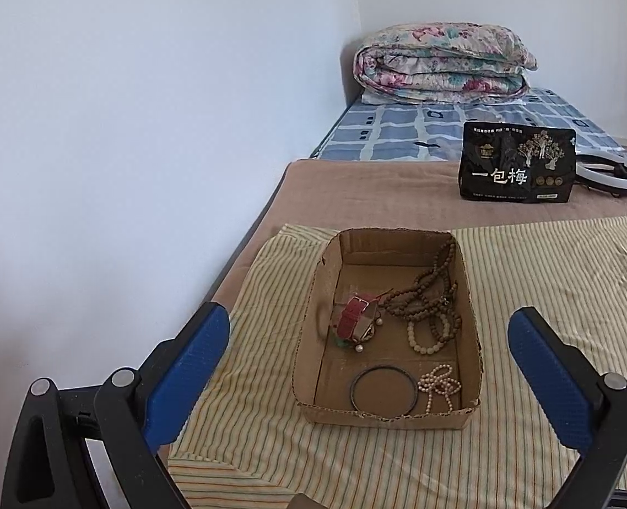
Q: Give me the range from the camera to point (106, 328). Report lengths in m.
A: 0.33 m.
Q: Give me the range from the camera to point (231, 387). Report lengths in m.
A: 0.38 m.
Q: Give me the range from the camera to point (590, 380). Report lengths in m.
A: 0.06 m.
